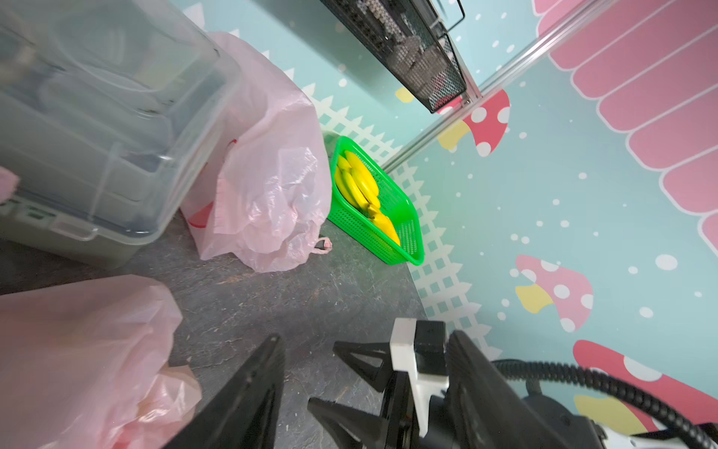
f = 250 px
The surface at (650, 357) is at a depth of 53.9 centimeters.
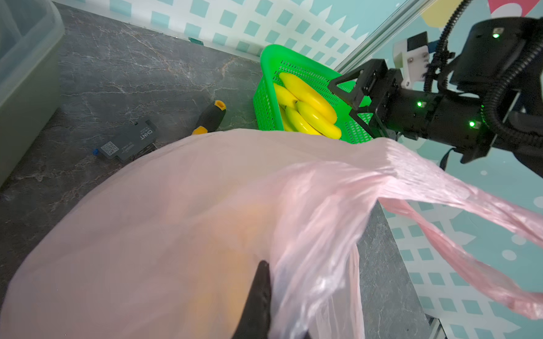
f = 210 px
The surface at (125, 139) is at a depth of 25.0 centimeters.
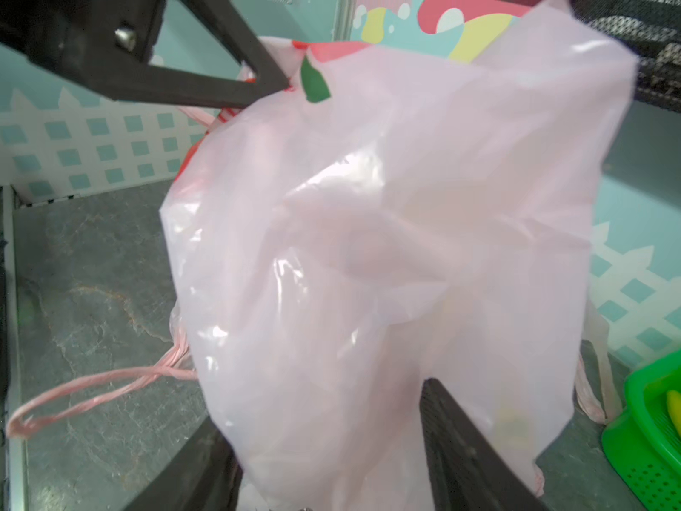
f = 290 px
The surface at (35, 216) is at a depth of 45.8 centimeters.
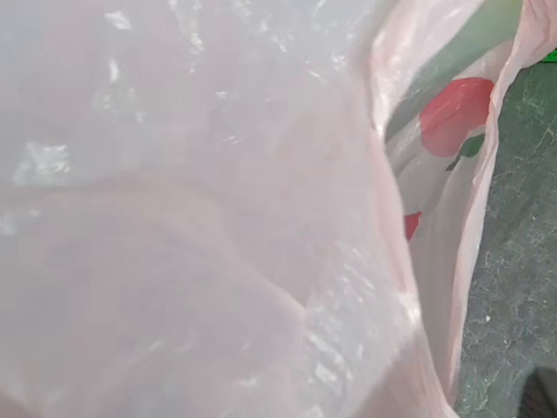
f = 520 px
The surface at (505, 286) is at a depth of 44.1 centimeters.
